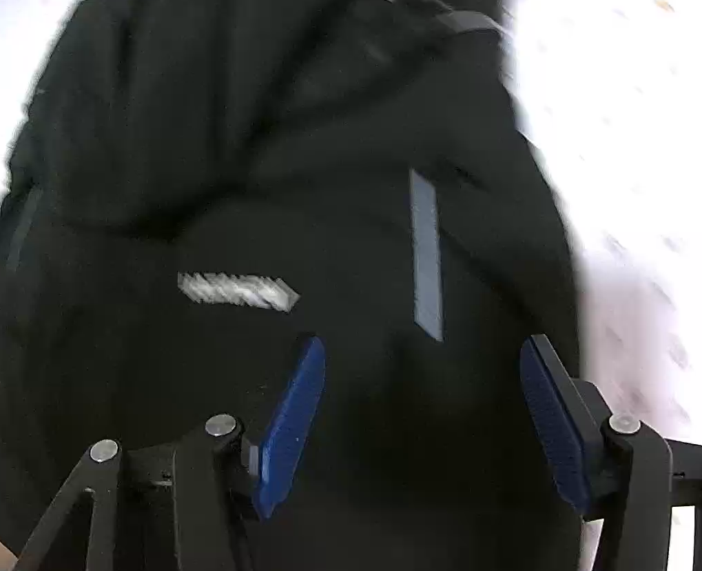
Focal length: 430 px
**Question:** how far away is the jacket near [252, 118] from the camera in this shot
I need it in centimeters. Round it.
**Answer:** 22 centimeters

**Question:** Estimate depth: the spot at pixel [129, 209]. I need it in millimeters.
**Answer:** 226 millimeters

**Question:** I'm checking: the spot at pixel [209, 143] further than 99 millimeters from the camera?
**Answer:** yep

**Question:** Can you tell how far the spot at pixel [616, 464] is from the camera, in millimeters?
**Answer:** 63 millimeters

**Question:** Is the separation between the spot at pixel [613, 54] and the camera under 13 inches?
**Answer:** yep

